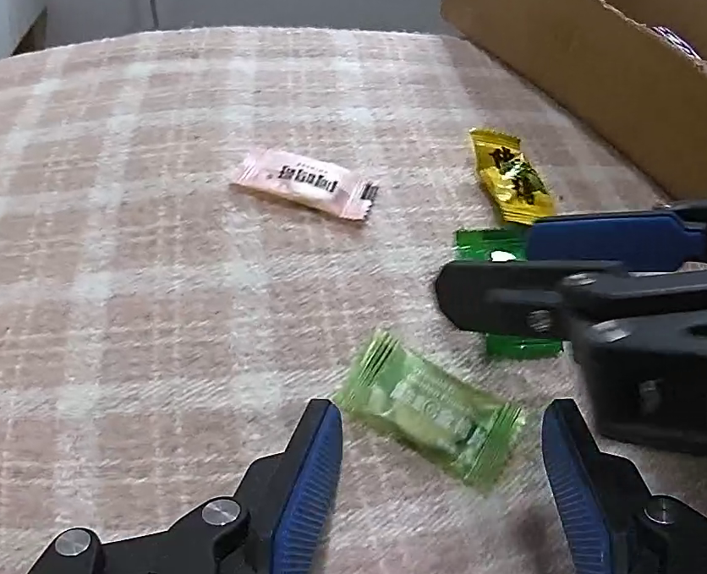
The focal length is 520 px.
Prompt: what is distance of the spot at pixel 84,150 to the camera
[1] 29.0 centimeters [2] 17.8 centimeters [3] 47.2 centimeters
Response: 2

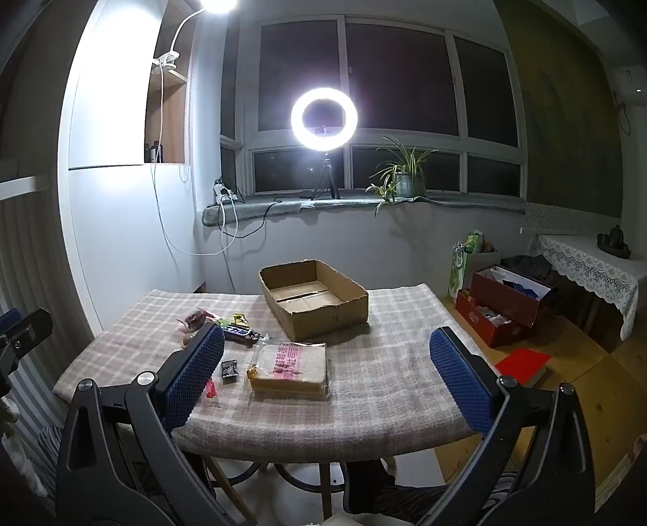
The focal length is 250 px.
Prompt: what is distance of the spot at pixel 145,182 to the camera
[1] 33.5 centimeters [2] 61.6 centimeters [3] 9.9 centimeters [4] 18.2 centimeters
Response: 2

